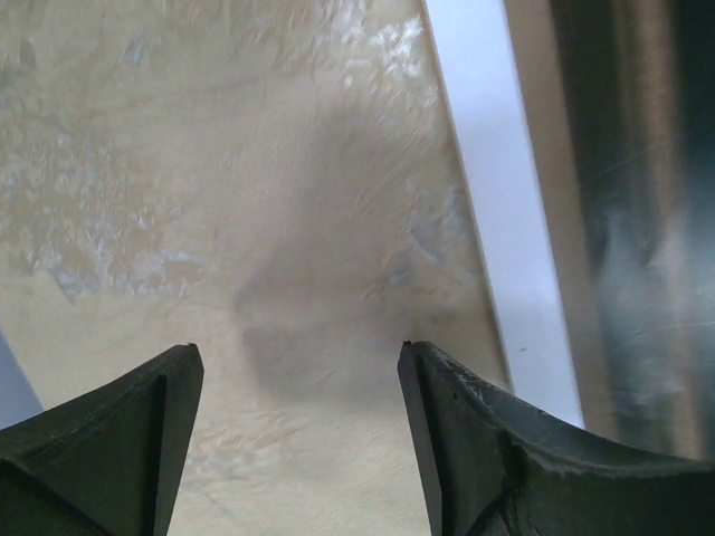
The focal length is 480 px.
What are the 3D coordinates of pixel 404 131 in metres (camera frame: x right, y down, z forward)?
(0.013, -0.037, 0.133)

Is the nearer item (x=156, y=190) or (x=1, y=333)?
(x=156, y=190)

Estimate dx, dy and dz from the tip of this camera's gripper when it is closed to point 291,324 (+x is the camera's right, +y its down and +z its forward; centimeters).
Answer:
(-0.6, -0.7, 1.6)

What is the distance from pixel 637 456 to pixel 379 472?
0.122 meters

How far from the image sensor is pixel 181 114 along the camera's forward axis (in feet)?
0.488

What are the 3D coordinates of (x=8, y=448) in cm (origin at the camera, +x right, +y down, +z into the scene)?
(-5.1, 2.7, 6.7)

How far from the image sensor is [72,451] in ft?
0.238

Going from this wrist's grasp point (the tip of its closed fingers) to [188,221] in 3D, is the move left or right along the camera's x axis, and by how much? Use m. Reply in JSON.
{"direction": "left", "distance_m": 0.041}

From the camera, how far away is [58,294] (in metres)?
0.190

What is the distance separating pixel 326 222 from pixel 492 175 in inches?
1.96

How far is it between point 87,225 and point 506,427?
0.162m

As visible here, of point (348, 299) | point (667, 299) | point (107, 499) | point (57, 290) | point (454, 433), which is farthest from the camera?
point (57, 290)

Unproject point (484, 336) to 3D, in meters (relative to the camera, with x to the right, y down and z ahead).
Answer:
(0.038, 0.021, 0.146)

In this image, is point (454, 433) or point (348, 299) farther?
point (348, 299)

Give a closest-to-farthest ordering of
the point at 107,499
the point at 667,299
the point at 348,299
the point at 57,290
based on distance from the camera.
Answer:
the point at 107,499 → the point at 667,299 → the point at 348,299 → the point at 57,290

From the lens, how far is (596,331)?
136 mm

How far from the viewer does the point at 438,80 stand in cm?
12.6

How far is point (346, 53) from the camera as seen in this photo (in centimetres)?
13.0

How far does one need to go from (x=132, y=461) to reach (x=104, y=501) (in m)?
0.012

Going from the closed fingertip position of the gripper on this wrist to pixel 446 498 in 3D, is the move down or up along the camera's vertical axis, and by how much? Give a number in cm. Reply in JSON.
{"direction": "down", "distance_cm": 2.7}

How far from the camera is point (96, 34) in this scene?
147 mm

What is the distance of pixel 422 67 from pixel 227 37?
0.189 ft

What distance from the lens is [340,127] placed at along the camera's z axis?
0.449ft

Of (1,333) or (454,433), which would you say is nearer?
(454,433)

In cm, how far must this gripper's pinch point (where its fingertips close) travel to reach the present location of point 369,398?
3.2

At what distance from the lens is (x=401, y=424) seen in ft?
0.538

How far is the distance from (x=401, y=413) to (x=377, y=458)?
2.3 cm
